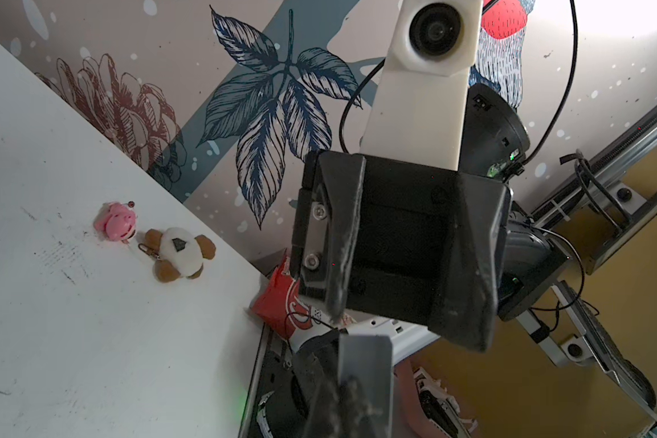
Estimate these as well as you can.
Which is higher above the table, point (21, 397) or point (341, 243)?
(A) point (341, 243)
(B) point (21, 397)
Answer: (A) point (341, 243)
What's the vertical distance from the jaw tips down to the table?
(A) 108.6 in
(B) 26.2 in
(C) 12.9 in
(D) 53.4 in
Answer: (C) 12.9 in
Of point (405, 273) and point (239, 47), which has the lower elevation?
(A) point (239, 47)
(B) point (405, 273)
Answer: (A) point (239, 47)
